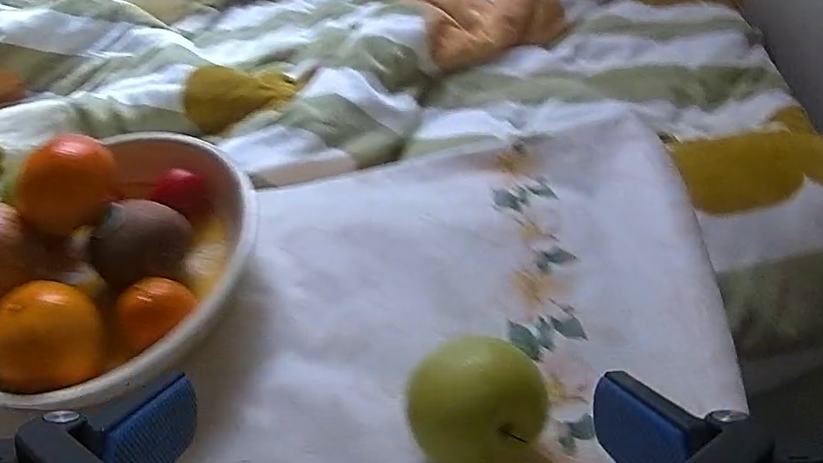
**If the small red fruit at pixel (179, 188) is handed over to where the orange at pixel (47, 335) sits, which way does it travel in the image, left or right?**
left

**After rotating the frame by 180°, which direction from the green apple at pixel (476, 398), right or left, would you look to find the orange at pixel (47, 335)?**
right

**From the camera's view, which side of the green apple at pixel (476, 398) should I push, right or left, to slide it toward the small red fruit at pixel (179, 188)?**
right

